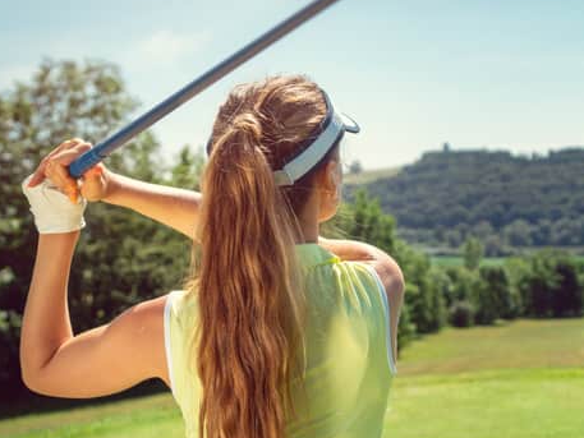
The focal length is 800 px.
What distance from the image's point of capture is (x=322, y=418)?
1356mm

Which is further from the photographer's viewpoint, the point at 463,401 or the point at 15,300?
the point at 15,300

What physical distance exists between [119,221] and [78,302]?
199 cm

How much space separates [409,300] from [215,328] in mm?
25105

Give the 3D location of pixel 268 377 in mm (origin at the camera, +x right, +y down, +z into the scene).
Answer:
(-35, 251, 1282)

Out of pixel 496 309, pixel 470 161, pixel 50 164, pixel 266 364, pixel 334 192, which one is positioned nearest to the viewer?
pixel 266 364

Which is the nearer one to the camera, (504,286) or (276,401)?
(276,401)

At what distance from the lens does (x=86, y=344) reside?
1.48 meters

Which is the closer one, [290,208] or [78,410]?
[290,208]

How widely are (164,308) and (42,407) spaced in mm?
15641

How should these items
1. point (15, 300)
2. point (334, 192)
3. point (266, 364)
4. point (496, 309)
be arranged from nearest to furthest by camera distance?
point (266, 364) < point (334, 192) < point (15, 300) < point (496, 309)

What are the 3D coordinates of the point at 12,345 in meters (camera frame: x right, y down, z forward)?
(-5.46, 2.52, 16.74)

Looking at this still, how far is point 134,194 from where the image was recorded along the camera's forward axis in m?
2.01

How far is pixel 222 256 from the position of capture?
1.32 meters

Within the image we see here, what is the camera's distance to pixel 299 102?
4.74 feet

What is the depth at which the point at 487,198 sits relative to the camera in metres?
61.9

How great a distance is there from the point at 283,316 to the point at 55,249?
0.58 meters

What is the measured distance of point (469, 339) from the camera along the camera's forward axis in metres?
25.2

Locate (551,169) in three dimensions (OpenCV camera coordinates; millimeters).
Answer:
(21160, -4095, 63713)

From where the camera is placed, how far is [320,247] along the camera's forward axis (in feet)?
4.70

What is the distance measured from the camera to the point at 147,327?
139 cm

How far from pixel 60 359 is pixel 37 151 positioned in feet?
58.9

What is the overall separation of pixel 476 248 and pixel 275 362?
37381 mm
